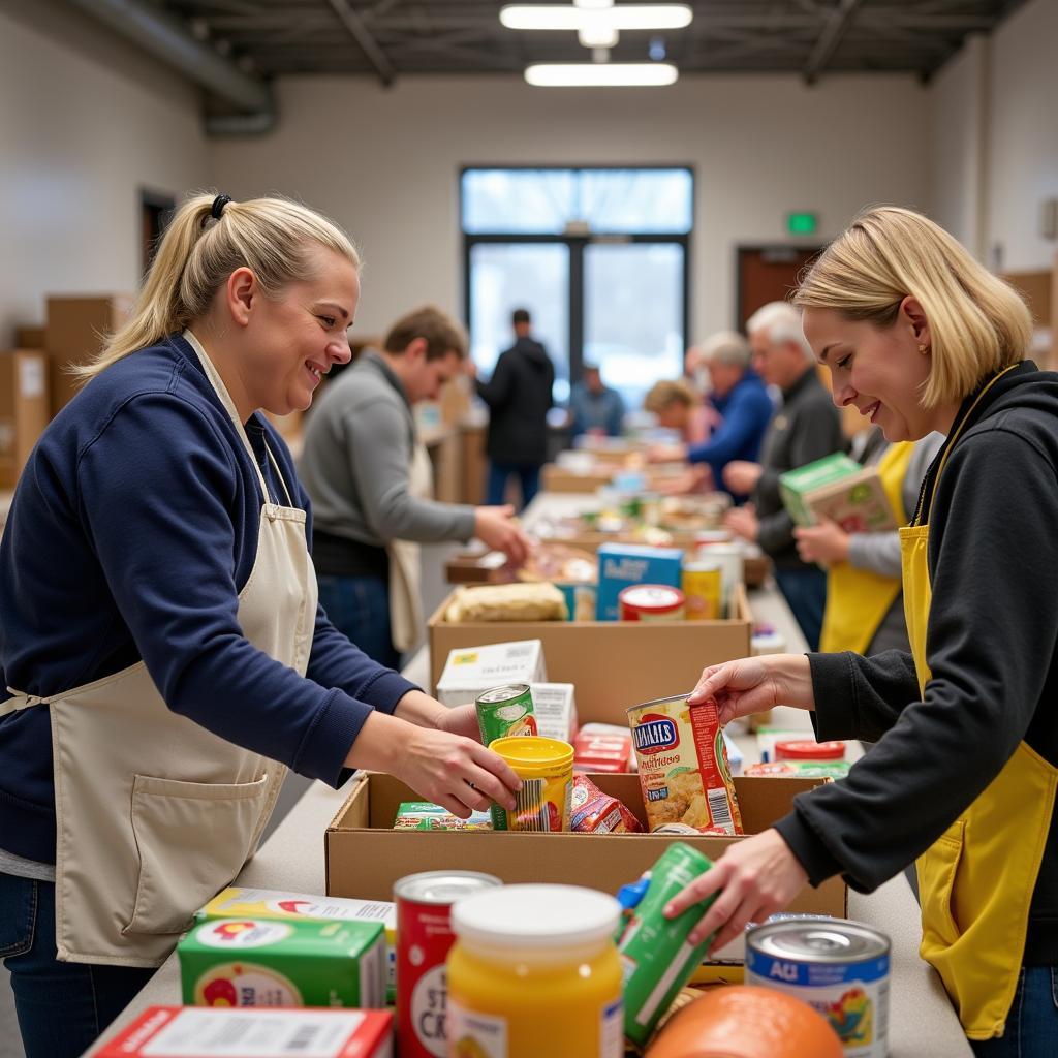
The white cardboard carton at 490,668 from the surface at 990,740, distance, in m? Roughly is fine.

0.8 m.

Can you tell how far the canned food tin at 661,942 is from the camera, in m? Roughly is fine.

1.5 m.

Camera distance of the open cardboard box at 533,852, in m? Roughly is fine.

1.7 m.

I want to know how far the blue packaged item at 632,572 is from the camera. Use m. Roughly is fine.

2.6 m.

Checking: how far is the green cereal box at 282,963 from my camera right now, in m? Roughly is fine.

1.5 m.

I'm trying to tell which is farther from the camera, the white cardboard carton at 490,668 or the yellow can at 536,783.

The white cardboard carton.

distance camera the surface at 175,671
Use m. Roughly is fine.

1.7 m.

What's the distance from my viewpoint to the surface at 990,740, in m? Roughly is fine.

1.6 m.

